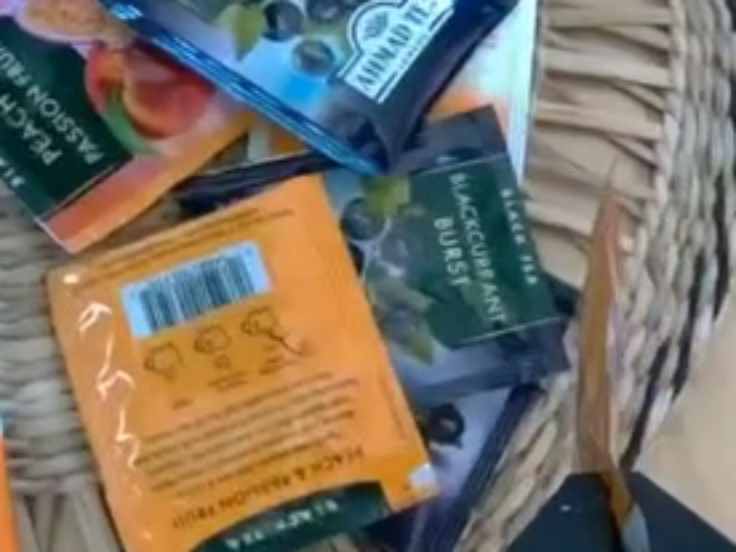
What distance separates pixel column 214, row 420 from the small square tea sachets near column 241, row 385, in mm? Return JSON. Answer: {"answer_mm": 9}
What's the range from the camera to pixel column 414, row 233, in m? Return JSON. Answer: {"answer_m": 0.196}
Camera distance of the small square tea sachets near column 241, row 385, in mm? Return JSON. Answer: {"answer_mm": 185}
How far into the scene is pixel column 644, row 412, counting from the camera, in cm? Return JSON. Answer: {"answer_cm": 20.4}
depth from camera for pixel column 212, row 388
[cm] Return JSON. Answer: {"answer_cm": 18.6}
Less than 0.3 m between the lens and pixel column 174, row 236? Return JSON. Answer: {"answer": true}
